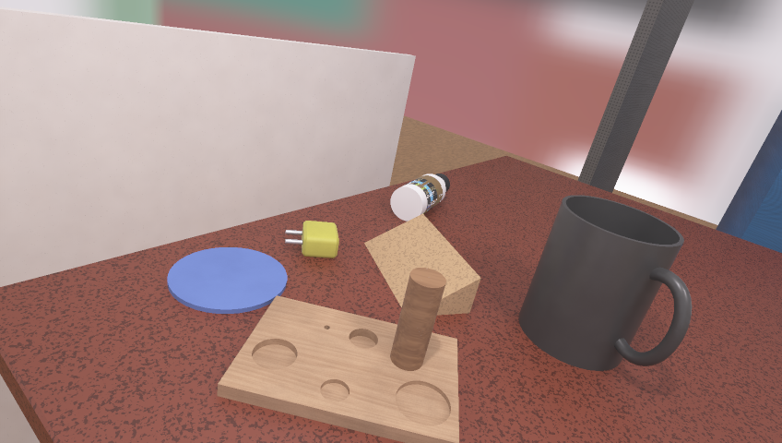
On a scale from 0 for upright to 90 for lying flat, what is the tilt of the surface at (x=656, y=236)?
0 deg

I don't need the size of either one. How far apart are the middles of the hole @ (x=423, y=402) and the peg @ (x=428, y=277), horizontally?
3.8 cm

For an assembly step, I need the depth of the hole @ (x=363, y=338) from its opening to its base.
0.7 cm

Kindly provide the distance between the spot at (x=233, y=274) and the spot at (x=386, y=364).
15.5 cm

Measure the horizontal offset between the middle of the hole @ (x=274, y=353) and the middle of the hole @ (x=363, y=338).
6.3 cm

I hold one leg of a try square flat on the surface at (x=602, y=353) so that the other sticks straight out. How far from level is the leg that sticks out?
0 deg

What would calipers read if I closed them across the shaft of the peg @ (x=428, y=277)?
2.3 cm

